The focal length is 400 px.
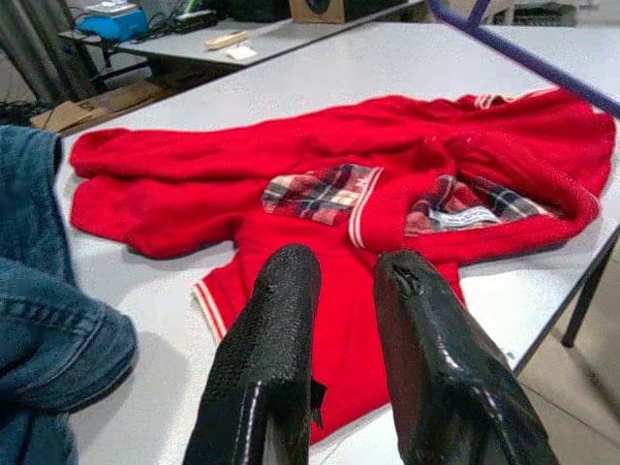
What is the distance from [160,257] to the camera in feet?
1.081

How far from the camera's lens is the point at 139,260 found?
1.098 feet

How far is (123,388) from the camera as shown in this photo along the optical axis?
23.9 centimetres

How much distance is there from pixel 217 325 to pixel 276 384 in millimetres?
216

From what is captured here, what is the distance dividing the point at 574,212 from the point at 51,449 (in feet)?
1.144

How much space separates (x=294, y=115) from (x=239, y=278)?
0.329 m

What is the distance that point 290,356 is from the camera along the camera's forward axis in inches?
2.39

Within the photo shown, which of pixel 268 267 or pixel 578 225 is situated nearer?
pixel 268 267

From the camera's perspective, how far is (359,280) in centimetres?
26.9

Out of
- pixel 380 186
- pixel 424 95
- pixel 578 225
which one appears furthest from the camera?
pixel 424 95

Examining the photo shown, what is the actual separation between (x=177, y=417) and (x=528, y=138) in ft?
1.286

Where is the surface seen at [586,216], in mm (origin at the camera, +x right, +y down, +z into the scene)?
(184, -13, 261)

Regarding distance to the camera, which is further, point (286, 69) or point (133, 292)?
point (286, 69)

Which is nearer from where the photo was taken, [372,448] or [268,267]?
[268,267]

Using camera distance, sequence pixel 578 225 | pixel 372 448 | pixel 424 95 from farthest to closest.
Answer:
pixel 424 95 → pixel 578 225 → pixel 372 448

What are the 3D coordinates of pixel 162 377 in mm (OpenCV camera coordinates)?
(-90, 87, 241)

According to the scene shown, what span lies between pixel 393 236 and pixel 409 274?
0.638 ft

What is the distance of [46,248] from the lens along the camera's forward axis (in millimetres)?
277

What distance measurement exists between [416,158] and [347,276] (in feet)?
0.492

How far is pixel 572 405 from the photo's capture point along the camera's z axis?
32.98 inches

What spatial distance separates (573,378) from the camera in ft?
2.879

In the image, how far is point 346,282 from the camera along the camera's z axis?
0.886 ft

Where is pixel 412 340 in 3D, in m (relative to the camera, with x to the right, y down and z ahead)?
(0.017, 0.018, 0.066)
